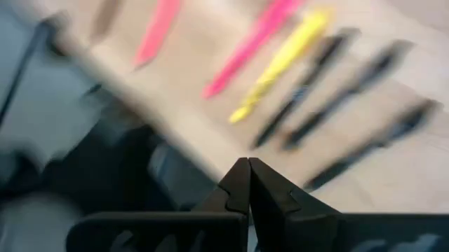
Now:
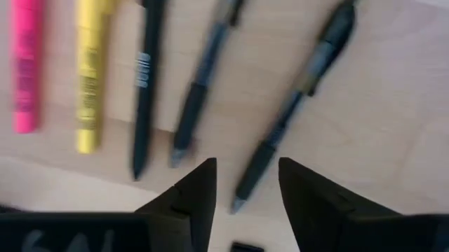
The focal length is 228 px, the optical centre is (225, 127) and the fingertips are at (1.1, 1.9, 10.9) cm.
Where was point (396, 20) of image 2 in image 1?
out of view
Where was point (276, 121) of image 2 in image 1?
[355, 152]
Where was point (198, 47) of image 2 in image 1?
[330, 95]
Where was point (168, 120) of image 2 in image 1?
[291, 124]
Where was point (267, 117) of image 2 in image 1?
[350, 148]
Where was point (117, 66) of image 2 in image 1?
[280, 85]
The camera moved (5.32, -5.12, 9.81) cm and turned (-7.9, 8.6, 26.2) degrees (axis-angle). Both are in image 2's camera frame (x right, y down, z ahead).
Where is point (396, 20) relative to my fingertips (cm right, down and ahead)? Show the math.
In image 1: out of view, so can't triangulate
Depth by eye ≈ 11.3 cm
Right of the camera ≈ 8.6 cm
Down from the camera ≈ -5.4 cm
From the fingertips = (right, down, depth) - fingertips = (8.6, -5.4, 11.3) - (1.1, 1.9, 10.9) = (7.5, -7.3, 0.4) cm
Between the fingers? no
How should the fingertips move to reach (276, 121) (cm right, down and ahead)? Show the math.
In image 1: (355, 152)
Lens distortion: small
Without the rotation = (355, 152) rotated by (7.9, -8.6, -26.2) degrees = (306, 72)
Disparity in y = 72 - 121 = -49 px
Pixels from centre = 72 - 127 = -55 px
Depth = (focal length × move down - pixels from centre × move ahead) / disparity = (228 × (-5.12) - (-55) × 9.81) / (-49) = (-1167.36 - (-539.55)) / (-49) = -627.81 / (-49) = 12.8 cm
Right of the camera = (x - centre x) × depth / focal length = (276 - 225) × 12.8 / 228 = 2.9 cm
Down from the camera = (y - centre y) × depth / focal length = (121 - 127) × 12.8 / 228 = -0.3 cm
From the fingertips = (right, down, depth) - fingertips = (2.9, -0.3, 12.8) - (1.1, 1.9, 10.9) = (1.8, -2.2, 1.9) cm
Between the fingers? no
